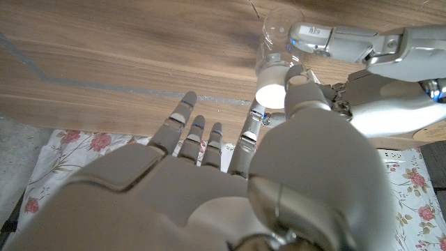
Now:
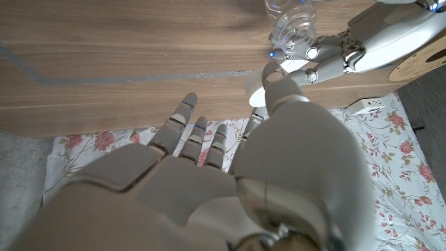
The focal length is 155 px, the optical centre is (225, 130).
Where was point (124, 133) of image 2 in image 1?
[122, 138]
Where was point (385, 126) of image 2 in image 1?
[402, 183]
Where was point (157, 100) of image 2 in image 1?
[158, 114]
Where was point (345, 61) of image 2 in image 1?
moved
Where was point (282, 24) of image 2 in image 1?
moved
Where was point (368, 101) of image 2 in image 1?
[386, 152]
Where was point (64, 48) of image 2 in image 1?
[68, 52]
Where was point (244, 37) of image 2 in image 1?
[254, 69]
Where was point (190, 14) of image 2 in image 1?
[199, 40]
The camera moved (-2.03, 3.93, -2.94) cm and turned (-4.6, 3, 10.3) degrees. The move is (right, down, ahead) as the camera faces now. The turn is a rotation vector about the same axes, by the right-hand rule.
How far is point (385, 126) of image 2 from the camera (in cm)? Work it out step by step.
Match in image 1: (402, 183)
Lens distortion: small, but non-square pixels can throw off triangulation
Depth by eye ≈ 81.2 cm
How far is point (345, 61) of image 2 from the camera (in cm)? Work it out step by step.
Match in image 1: it moved, so can't triangulate
Depth by eye ≈ 19.8 cm
